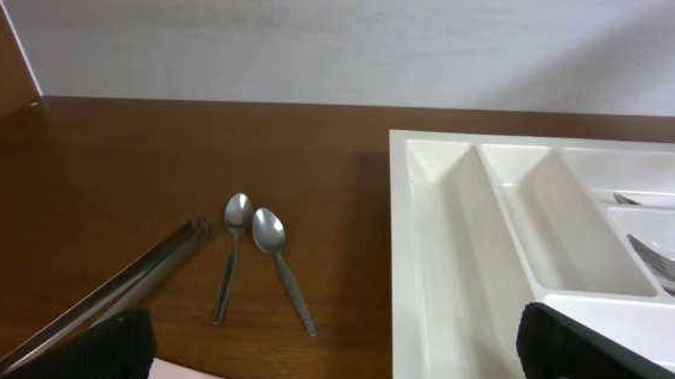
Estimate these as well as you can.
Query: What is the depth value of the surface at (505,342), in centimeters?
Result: 27.4 centimeters.
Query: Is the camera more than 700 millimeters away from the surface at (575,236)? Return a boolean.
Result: False
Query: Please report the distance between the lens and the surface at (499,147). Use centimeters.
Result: 41.9 centimeters.
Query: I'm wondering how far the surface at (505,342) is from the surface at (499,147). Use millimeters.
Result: 220 millimeters.
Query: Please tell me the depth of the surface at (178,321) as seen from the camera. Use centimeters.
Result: 29.0 centimeters.
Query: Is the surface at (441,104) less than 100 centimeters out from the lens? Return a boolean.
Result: True
